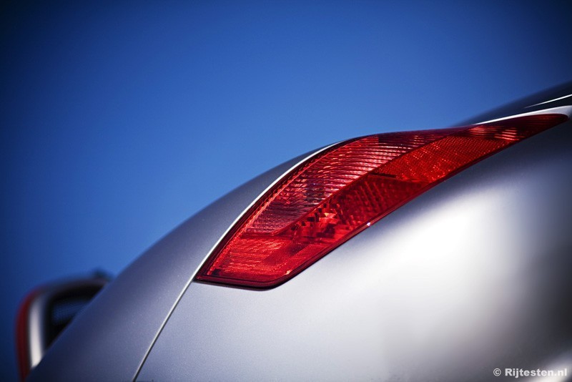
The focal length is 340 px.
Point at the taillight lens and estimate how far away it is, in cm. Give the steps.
Pixel: (351, 197)
Edge pixels: (196, 277), (565, 116)
Apparent span = sqrt((565 - 196)**2 + (277 - 116)**2) = 403 px
Physical span ~ 48.0 cm
Distance = focal length * physical span / apparent span = 340 * 48.0 / 403 = 40.5 cm
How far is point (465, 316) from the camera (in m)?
0.357
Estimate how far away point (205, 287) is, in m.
0.421
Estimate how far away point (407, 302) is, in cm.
35.9
